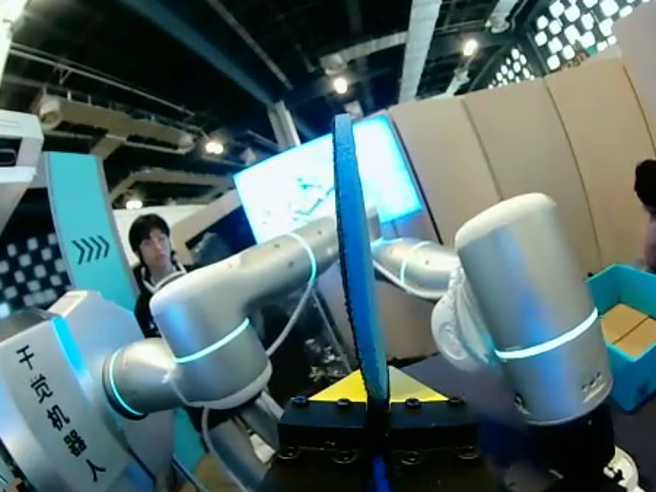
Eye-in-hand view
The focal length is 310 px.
How far back from the lens is the point at x=277, y=114?
Answer:
17.8 feet.
How far would I have to move to get from the point at x=588, y=265 to the point at x=560, y=473 in a straight line?
Answer:
8.7 feet.
From this vantage point, how far off is the point at x=560, y=473?
Answer:
0.5 feet.
Tell me how far it is between the point at x=277, y=114 and the point at x=292, y=70.
Answer:
2.9 feet.
What is the depth separation between the point at x=602, y=249 and the point at x=164, y=171, the farther of the two?
Answer:
11.6 feet.
Distance from the point at x=193, y=220 to the point at x=164, y=171?
Answer:
12.2 feet.
between the point at x=292, y=70 and the point at x=588, y=265 which is further from camera
Answer:
The point at x=292, y=70.
